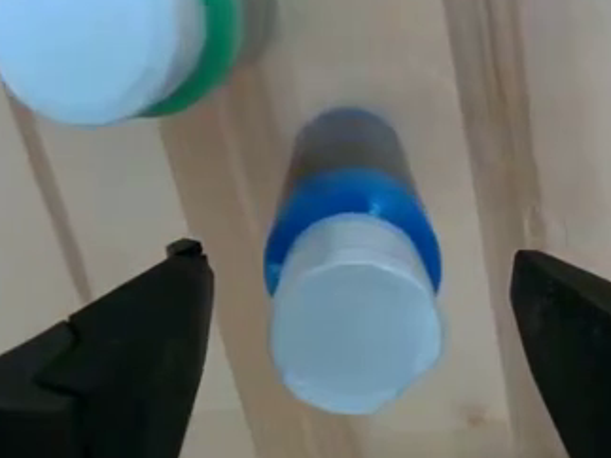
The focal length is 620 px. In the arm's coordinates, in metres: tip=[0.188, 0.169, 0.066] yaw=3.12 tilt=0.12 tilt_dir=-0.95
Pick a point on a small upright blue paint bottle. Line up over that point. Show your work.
Small upright blue paint bottle: at (350, 279)
Going straight down, the gripper lands at: (367, 271)
Offset right in the picture ~ -0.003 m
Offset up in the picture ~ 0.007 m
Picture right, in the arm's axes = (cos(yaw), sin(yaw)) = (cos(3.12), sin(3.12)) = (-1.000, 0.022)
Picture up, in the arm's axes = (-sin(yaw), cos(yaw)) = (-0.022, -1.000)
Move = offset right * picture right + offset up * picture up = -0.003 * (-1.000, 0.022) + 0.007 * (-0.022, -1.000) = (0.003, -0.007) m
New position = tip + move = (0.188, 0.169) + (0.003, -0.007) = (0.191, 0.162) m
Length of the move = sqrt(0.003**2 + (-0.007)**2) = 0.008 m
Lined up to begin with (within 0.02 m)? 0.008 < 0.02, so yes
